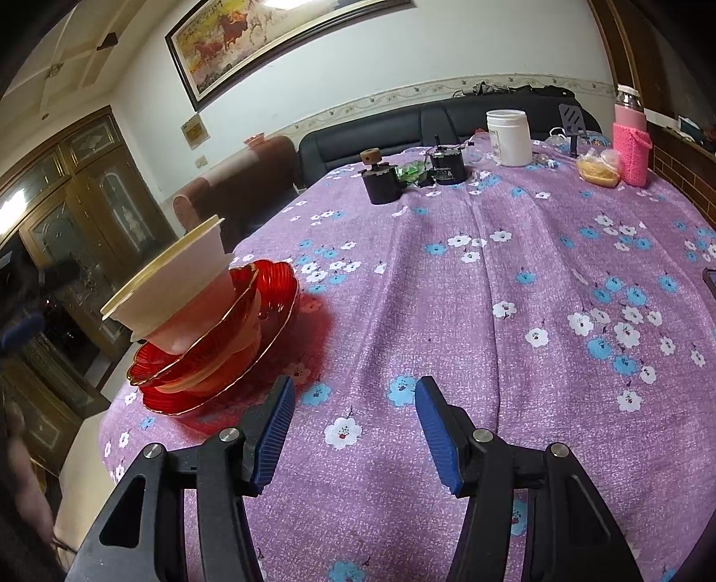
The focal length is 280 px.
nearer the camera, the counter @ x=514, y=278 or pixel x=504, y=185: counter @ x=514, y=278
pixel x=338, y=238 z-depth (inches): 15.2
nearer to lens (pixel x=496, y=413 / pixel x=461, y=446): pixel x=461, y=446
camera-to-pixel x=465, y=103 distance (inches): 42.7
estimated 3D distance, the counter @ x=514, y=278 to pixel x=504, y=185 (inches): 7.9
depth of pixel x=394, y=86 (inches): 49.9
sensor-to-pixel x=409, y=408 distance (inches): 6.6
